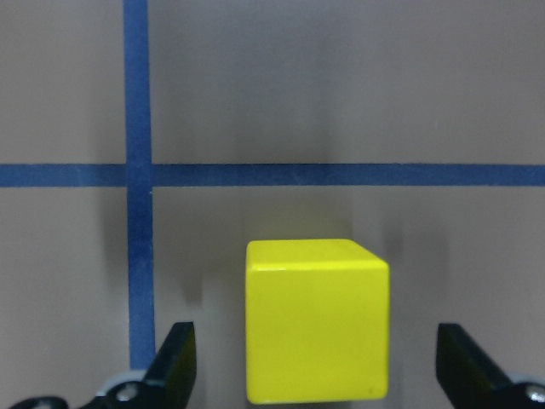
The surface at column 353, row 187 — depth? 7.2 inches.
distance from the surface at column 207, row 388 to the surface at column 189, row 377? 2.5 inches.
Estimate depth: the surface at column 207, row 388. 7.5 inches.
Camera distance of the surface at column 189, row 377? 5.2 inches.
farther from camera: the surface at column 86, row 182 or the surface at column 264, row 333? The surface at column 86, row 182.
